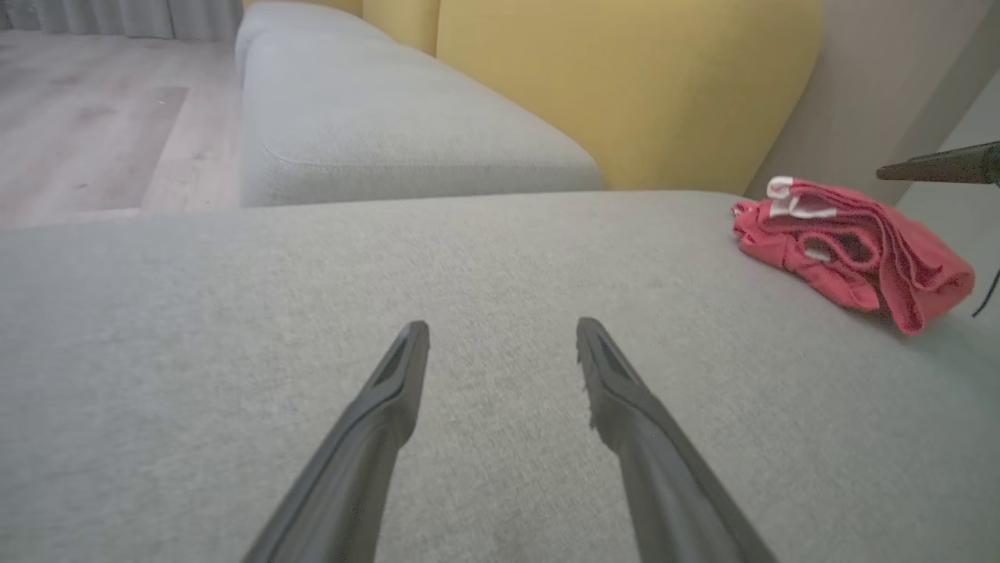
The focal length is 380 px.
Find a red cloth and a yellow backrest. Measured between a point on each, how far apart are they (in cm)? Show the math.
Red cloth: at (821, 231), depth ≈ 30.3 cm
Yellow backrest: at (665, 79), depth ≈ 60.9 cm
Offset in the image plane ≈ 30.1 cm
Depth offset = 60.9 - 30.3 = 30.6 cm
Total distance = √(offset in the image plane² + depth offset²) = √(30.1² + 30.6²) = 42.9 cm
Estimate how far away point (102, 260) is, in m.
0.20
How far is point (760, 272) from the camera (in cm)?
31.8
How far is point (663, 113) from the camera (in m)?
0.63
